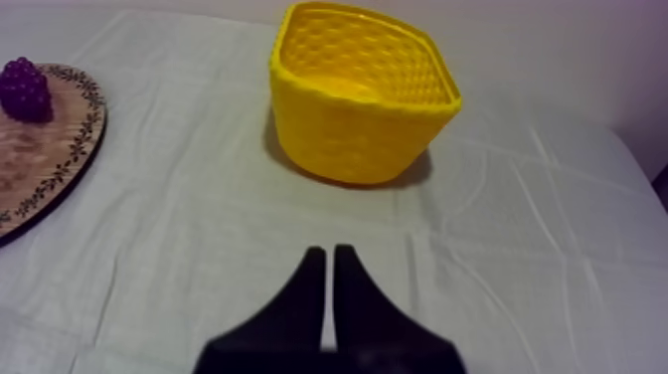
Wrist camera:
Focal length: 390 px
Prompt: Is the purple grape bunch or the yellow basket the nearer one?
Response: That would be the purple grape bunch.

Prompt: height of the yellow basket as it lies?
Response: Its top is 0.106 m up.

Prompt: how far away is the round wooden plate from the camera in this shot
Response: 0.292 m.

